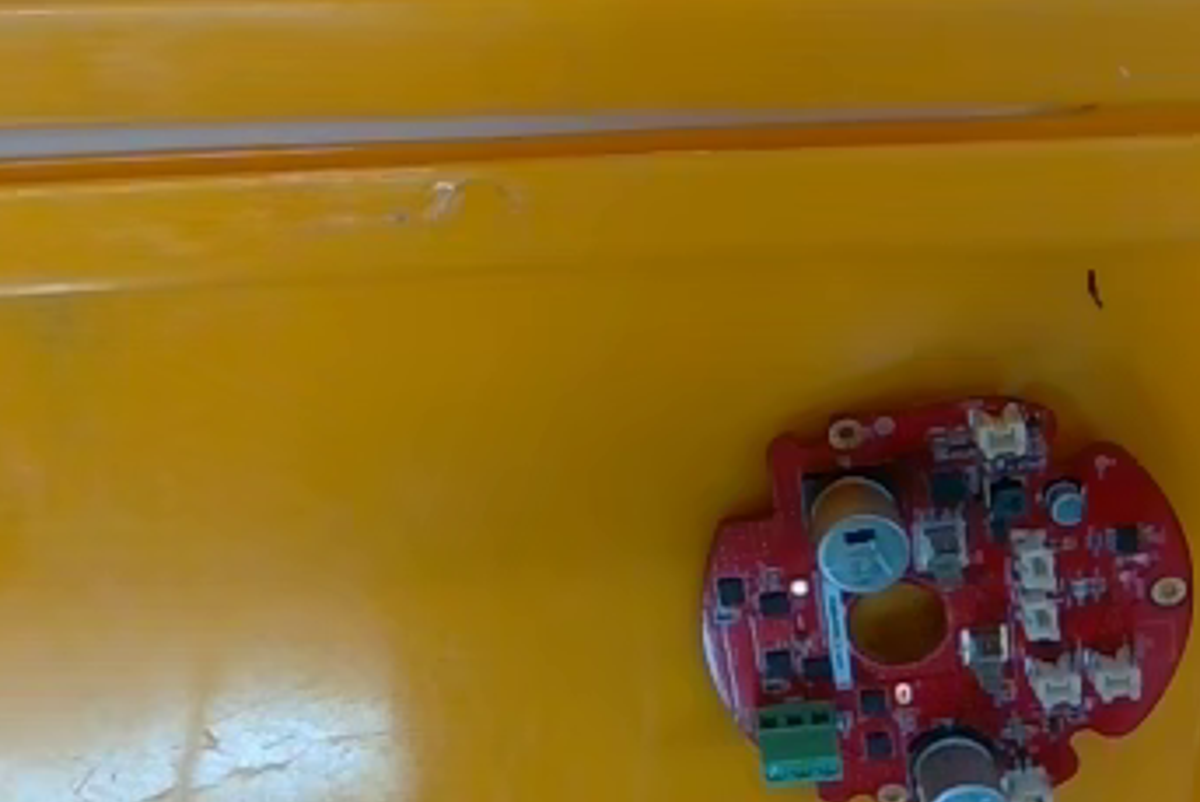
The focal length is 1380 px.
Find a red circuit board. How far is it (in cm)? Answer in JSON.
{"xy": [1026, 600], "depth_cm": 25.4}
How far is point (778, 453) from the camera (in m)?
0.255
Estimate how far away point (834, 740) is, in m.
0.267
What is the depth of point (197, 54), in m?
0.164
